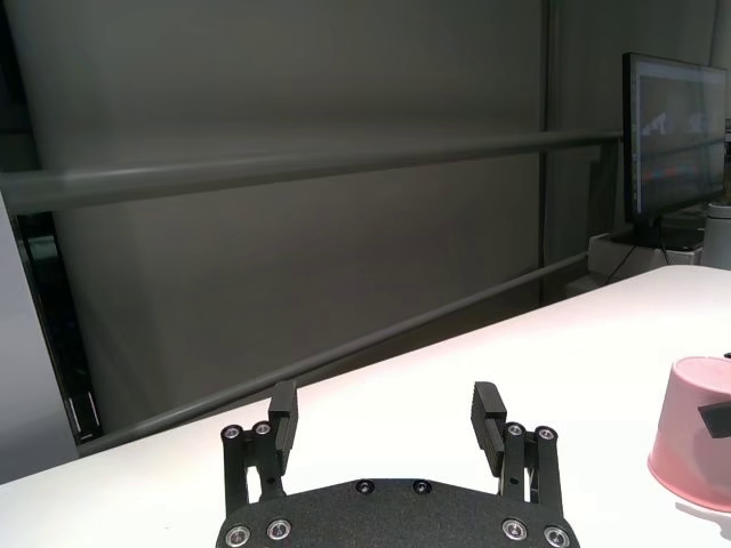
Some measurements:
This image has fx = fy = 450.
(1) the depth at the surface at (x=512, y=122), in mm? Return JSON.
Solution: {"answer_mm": 1351}
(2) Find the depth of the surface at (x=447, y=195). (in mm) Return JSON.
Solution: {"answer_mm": 1224}
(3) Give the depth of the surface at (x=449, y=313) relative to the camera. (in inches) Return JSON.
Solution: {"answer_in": 39.8}
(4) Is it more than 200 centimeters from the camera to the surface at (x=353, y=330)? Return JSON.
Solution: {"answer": false}
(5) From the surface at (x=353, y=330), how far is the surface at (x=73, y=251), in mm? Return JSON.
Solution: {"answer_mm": 613}
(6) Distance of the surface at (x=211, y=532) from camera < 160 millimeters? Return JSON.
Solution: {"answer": false}
